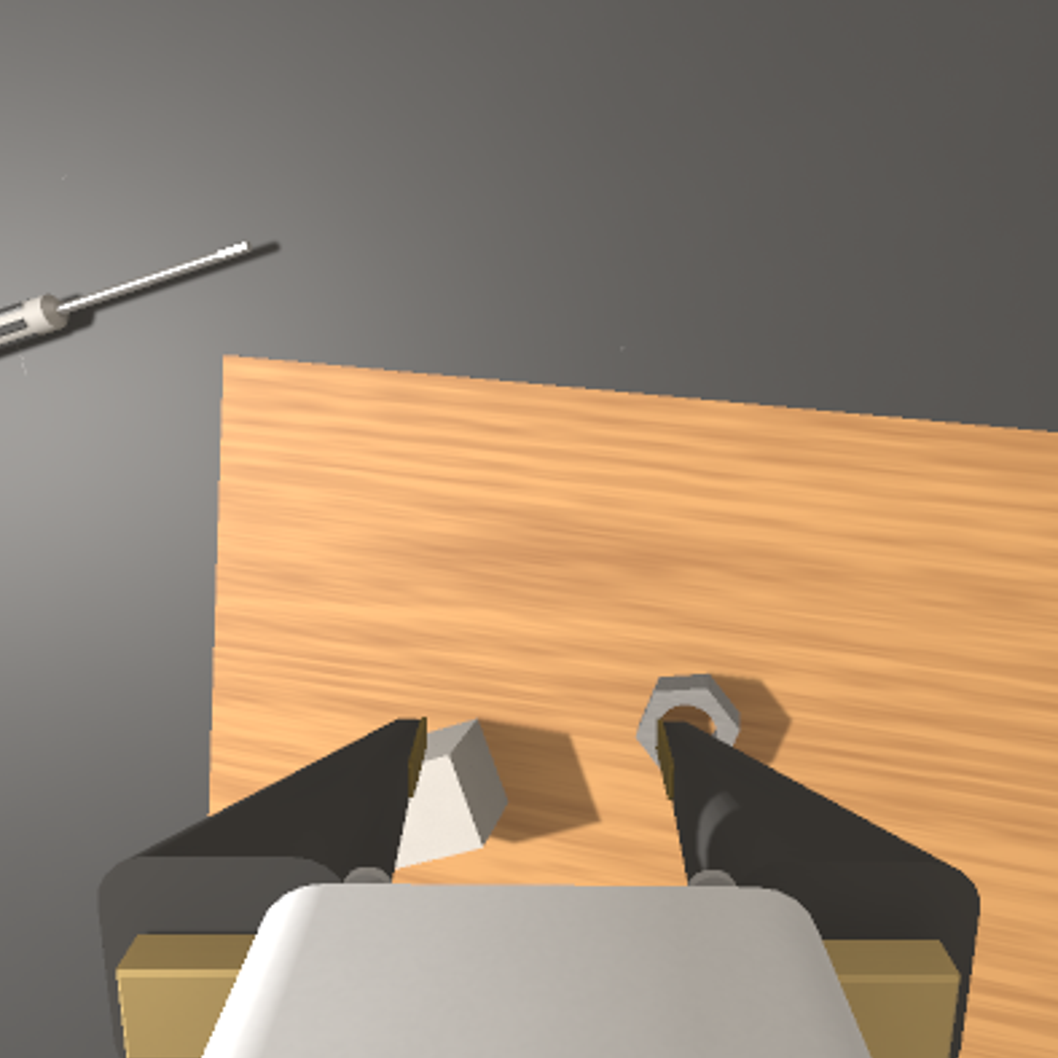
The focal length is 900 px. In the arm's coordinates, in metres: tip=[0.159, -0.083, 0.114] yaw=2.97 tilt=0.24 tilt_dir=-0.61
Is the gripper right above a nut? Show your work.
Nut: pixel (688, 694)
Spot straight below the gripper: (630, 577)
Offset right in the image ≈ 0.018 m
Offset up in the image ≈ -0.029 m
Image right, in the arm's axes = (cos(yaw), sin(yaw)) = (cos(2.97), sin(2.97)) = (-0.985, 0.171)
Image up, in the arm's axes = (-sin(yaw), cos(yaw)) = (-0.171, -0.985)
Move = offset right × image right + offset up × image up = 0.018 × (-0.985, 0.171) + (-0.029) × (-0.171, -0.985) = (-0.013, 0.032) m
Goal = tip + move = (0.159, -0.083) + (-0.013, 0.032) = (0.146, -0.051) m
Length of the move = √((-0.013)² + 0.032²) = 0.035 m
Lined up (within 0.02 m)? 0.035 ≥ 0.02, so no
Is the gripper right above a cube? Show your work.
Cube: pixel (452, 796)
Spot straight below the gripper: (630, 577)
Offset right in the image ≈ -0.046 m
Offset up in the image ≈ -0.060 m
Image right, in the arm's axes = (cos(yaw), sin(yaw)) = (cos(2.97), sin(2.97)) = (-0.985, 0.171)
Image up, in the arm's axes = (-sin(yaw), cos(yaw)) = (-0.171, -0.985)
Move = offset right × image right + offset up × image up = -0.046 × (-0.985, 0.171) + (-0.060) × (-0.171, -0.985) = (0.056, 0.051) m
Goal = tip + move = (0.159, -0.083) + (0.056, 0.051) = (0.215, -0.032) m
Length of the move = √(0.056² + 0.051²) = 0.076 m
Lined up (within 0.02 m)? 0.076 ≥ 0.02, so no
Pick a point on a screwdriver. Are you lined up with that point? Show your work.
Screwdriver: pixel (49, 312)
Spot straight below the gripper: (630, 577)
Offset right in the image ≈ -0.186 m
Offset up in the image ≈ 0.077 m
Image right, in the arm's axes = (cos(yaw), sin(yaw)) = (cos(2.97), sin(2.97)) = (-0.985, 0.171)
Image up, in the arm's axes = (-sin(yaw), cos(yaw)) = (-0.171, -0.985)
Move = offset right × image right + offset up × image up = -0.186 × (-0.985, 0.171) + 0.077 × (-0.171, -0.985) = (0.170, -0.108) m
Goal = tip + move = (0.159, -0.083) + (0.170, -0.108) = (0.329, -0.191) m
Length of the move = √(0.170² + (-0.108)²) = 0.201 m
Lined up (within 0.02 m)? 0.201 ≥ 0.02, so no
